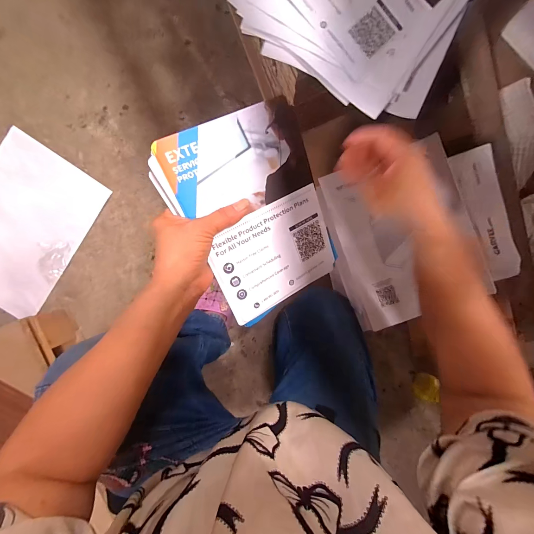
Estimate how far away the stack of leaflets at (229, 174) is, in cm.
30.0
